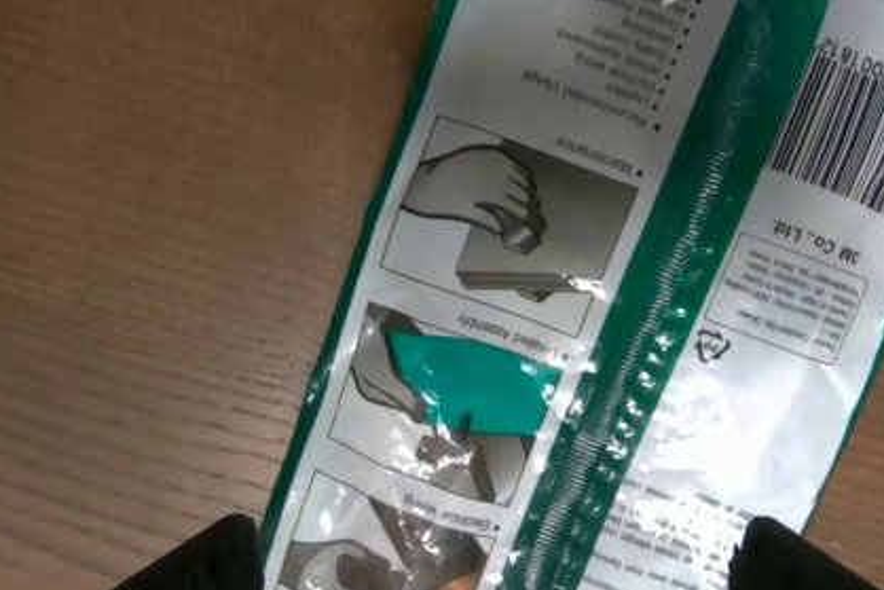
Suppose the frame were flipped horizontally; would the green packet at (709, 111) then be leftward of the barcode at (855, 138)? No.
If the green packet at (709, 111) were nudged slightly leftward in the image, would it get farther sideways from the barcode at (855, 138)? Yes.
